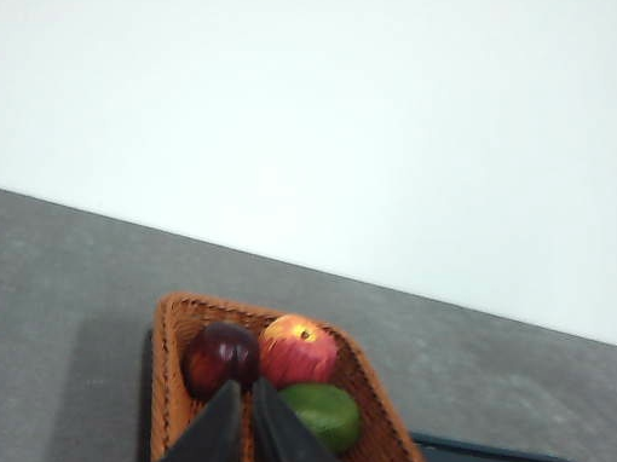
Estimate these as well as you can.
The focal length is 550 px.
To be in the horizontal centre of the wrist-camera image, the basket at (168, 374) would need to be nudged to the right.
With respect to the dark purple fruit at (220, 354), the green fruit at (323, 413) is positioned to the right in the frame.
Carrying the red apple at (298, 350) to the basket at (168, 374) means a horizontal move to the left in the frame.
